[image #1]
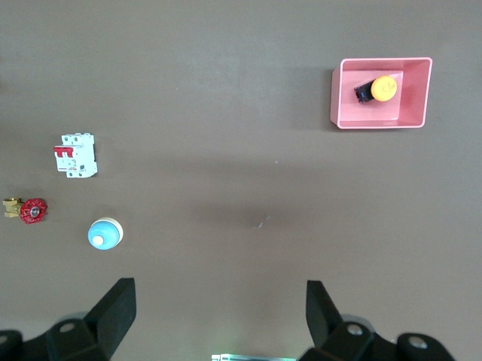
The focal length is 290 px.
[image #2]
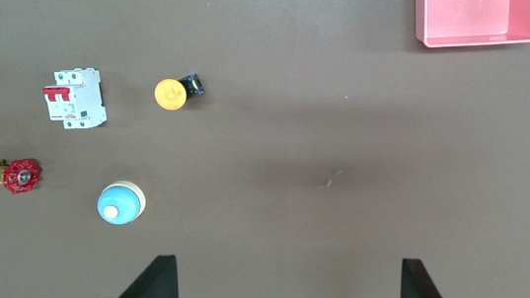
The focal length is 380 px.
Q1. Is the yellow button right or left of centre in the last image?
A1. left

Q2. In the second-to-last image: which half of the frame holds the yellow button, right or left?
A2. right

